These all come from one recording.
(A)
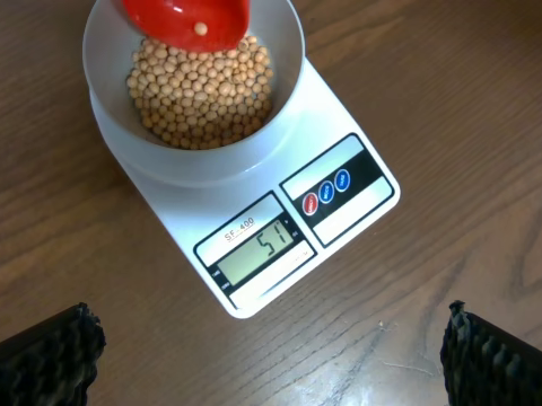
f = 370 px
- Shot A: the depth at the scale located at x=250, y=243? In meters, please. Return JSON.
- {"result_m": 0.249}
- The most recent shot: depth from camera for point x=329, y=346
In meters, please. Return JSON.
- {"result_m": 0.261}
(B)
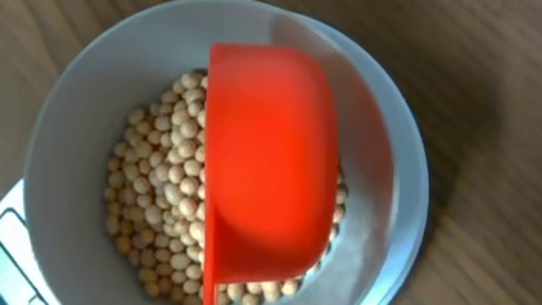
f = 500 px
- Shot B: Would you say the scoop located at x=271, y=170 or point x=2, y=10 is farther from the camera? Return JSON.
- {"result": "point x=2, y=10"}
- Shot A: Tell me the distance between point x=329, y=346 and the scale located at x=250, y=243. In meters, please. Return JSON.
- {"result_m": 0.095}
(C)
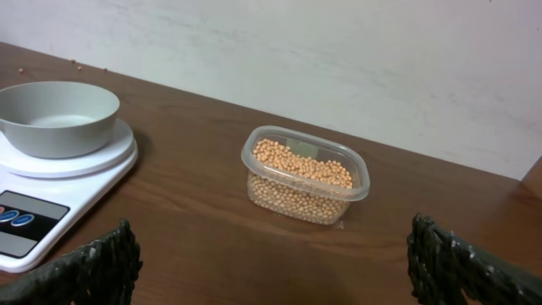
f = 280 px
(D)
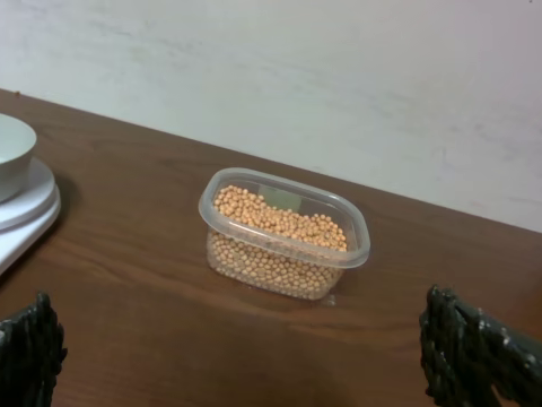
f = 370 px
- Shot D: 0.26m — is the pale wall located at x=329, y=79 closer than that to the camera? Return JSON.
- {"result": false}
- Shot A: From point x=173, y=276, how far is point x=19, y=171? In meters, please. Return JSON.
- {"result_m": 0.136}
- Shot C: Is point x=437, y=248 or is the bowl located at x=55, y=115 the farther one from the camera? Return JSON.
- {"result": "bowl located at x=55, y=115"}
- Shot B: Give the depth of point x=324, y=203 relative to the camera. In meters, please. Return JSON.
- {"result_m": 0.112}
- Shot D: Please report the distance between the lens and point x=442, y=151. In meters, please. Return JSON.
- {"result_m": 0.611}
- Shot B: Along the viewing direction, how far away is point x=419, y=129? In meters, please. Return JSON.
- {"result_m": 0.230}
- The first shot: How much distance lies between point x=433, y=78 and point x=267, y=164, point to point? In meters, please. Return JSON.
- {"result_m": 0.161}
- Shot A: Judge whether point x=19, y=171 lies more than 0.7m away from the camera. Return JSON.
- {"result": false}
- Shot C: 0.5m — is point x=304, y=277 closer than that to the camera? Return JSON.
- {"result": true}
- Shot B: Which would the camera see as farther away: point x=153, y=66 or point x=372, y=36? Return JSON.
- {"result": "point x=372, y=36"}
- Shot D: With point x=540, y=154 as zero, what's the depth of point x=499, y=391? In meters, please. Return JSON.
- {"result_m": -0.542}
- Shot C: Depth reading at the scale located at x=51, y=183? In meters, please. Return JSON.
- {"result_m": 0.278}
